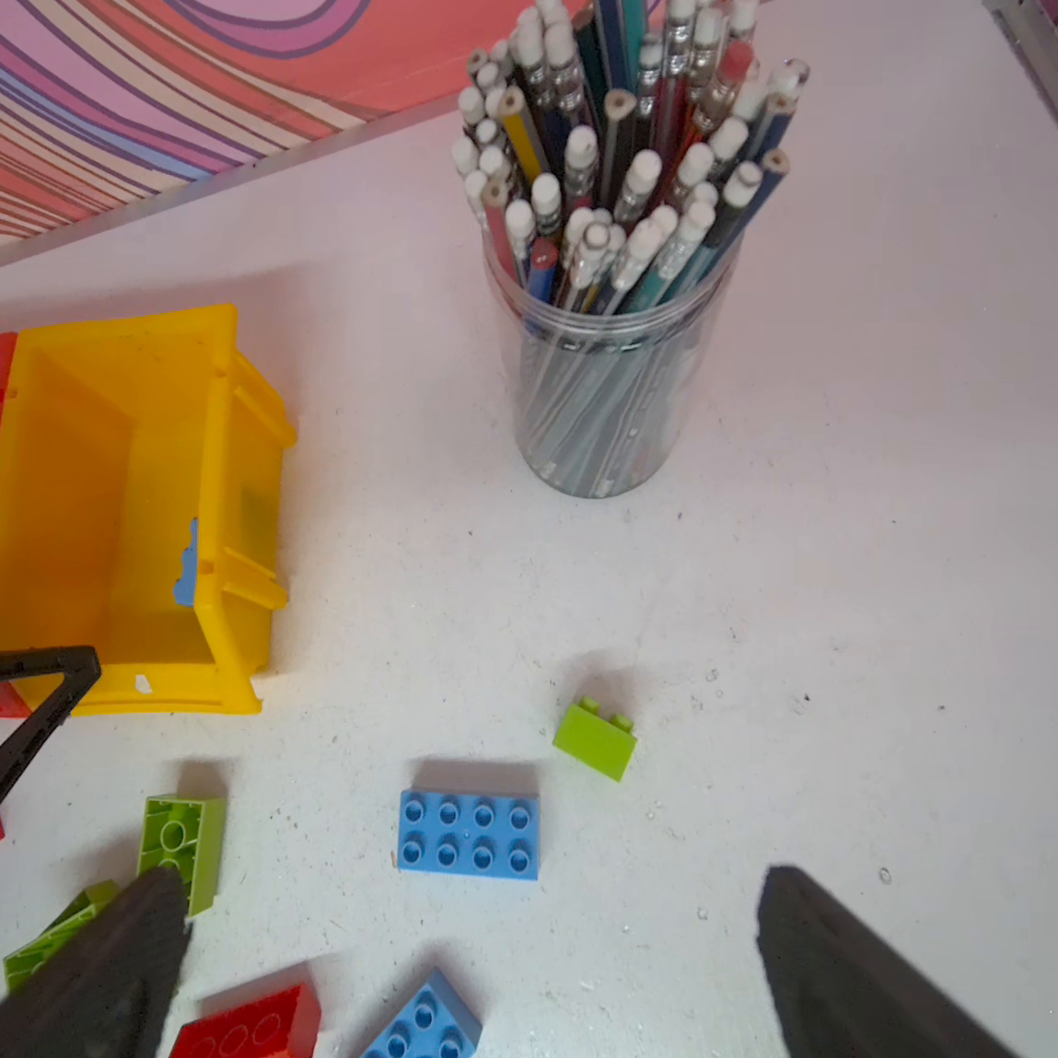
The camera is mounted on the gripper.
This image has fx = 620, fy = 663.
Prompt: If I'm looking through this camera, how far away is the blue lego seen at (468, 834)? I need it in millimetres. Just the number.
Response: 280

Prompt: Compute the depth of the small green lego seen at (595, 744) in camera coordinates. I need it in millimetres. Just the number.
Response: 268

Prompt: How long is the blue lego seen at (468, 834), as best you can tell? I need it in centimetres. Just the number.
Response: 6.4

